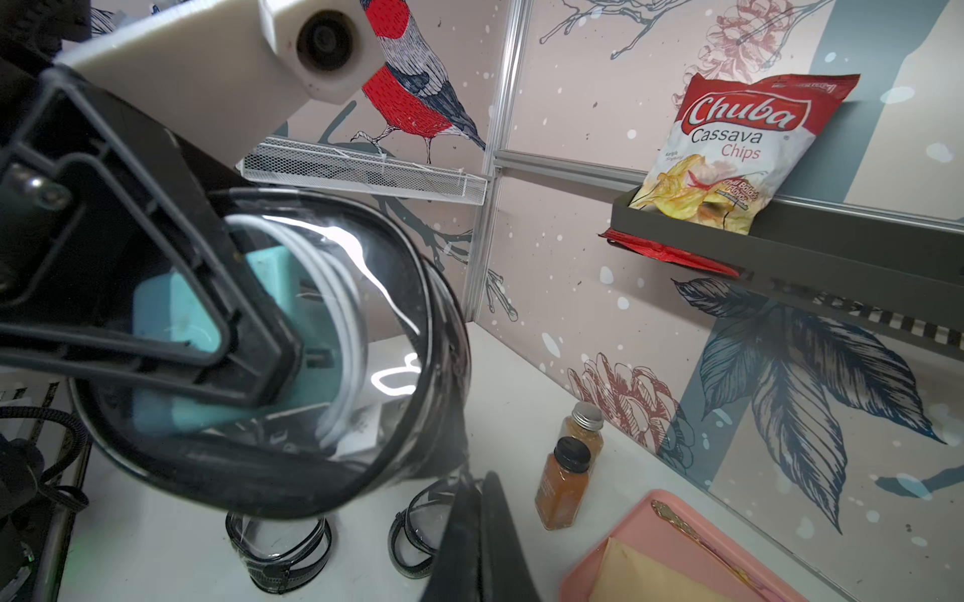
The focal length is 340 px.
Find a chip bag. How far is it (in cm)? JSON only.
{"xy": [744, 130], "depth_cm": 42.2}
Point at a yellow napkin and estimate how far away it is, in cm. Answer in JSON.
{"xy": [634, 578], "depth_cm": 38.3}
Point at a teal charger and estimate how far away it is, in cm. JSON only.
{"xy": [172, 318], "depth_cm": 8.6}
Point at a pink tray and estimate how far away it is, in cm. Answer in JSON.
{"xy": [644, 532], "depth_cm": 45.1}
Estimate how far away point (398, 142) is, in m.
0.700
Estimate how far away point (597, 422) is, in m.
0.462
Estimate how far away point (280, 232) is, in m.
0.088
